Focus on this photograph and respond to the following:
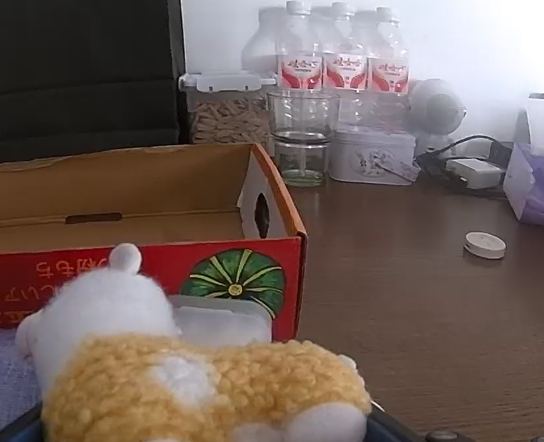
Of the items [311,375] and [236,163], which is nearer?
[311,375]

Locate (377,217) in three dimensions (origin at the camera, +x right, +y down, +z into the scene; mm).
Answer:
(109, -6, 499)

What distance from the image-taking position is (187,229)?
0.45 metres

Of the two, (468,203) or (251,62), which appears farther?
(251,62)

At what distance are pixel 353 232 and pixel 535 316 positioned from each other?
190mm

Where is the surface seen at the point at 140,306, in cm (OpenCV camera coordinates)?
(-3.9, 2.5, 13.9)

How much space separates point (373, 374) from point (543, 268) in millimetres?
244

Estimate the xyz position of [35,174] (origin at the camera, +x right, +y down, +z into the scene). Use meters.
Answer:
(-0.232, -0.052, 0.445)

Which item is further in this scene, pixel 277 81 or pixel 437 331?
pixel 277 81

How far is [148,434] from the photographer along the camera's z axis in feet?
0.30

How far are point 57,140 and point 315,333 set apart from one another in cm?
45.5

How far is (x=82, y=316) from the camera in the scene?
0.13 metres

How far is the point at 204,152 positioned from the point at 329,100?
9.38 inches

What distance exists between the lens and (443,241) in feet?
1.47

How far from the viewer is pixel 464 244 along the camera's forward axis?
44.6 centimetres

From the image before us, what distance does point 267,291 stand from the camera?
27.1 centimetres

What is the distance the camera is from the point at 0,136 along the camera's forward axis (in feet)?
1.92

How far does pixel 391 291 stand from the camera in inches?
14.12

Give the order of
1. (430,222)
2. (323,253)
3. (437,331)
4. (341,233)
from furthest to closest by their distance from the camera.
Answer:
(430,222), (341,233), (323,253), (437,331)

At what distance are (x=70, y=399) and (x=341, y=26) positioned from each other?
0.65 metres

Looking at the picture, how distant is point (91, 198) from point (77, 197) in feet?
0.05

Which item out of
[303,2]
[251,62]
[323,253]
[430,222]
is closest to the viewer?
[323,253]

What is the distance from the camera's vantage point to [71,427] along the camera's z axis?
92mm
